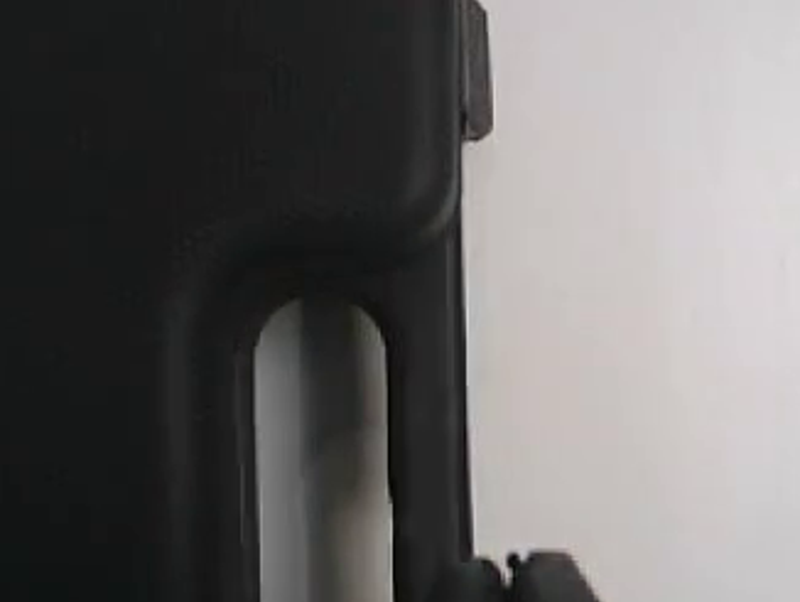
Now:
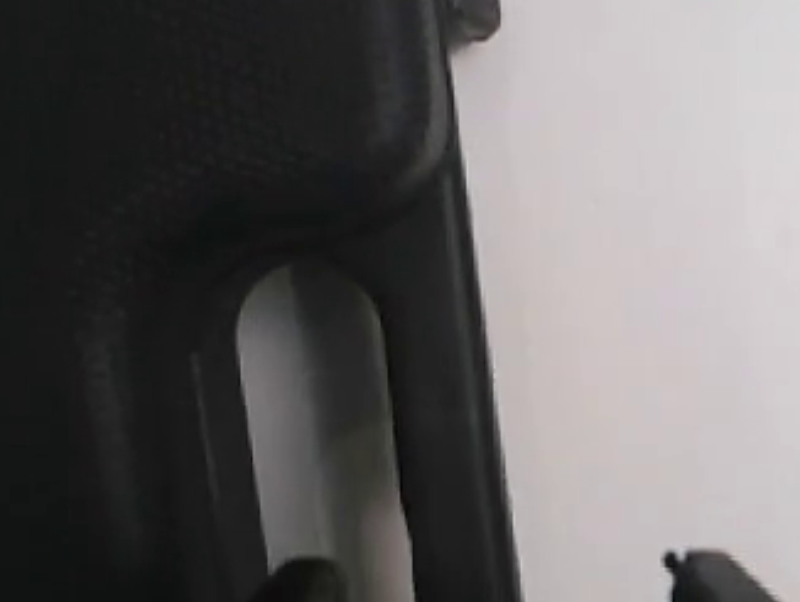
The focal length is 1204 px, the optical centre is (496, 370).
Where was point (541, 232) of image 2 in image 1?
[506, 295]
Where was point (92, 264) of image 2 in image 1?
[180, 265]
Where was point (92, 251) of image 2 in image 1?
[182, 256]
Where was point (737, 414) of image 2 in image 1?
[648, 457]
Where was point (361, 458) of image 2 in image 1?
[341, 463]
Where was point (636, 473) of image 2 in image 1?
[564, 498]
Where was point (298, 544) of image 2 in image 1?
[279, 530]
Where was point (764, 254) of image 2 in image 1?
[680, 332]
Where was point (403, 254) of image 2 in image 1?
[420, 284]
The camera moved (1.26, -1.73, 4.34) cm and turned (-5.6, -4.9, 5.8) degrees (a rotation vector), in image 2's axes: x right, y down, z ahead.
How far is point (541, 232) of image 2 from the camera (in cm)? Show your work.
In image 1: (506, 295)
Lens distortion: small
Without the rotation = (506, 295) rotated by (5.6, 4.9, -5.8) degrees = (596, 169)
Parallax in y = 169 - 232 = -63 px
Pixels from centre = 169 - 370 = -201 px
Depth = (focal length × move down - pixels from centre × move ahead) / parallax = (1204 × (-1.73) - (-201) × 4.34) / (-63) = (-2082.92 - (-872.34)) / (-63) = -1210.58 / (-63) = 19.2 cm
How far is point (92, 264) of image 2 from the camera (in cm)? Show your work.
In image 1: (180, 265)
Lens distortion: small
Without the rotation = (180, 265) rotated by (5.6, 4.9, -5.8) degrees = (270, 176)
Parallax in x = 270 - 92 = 178 px
Pixels from centre = 270 - 496 = -226 px
Depth = (focal length × move right - pixels from centre × move ahead) / parallax = (1204 × 1.26 - (-226) × 4.34) / 178 = (1517.04 - (-980.84)) / 178 = 2497.88 / 178 = 14.0 cm
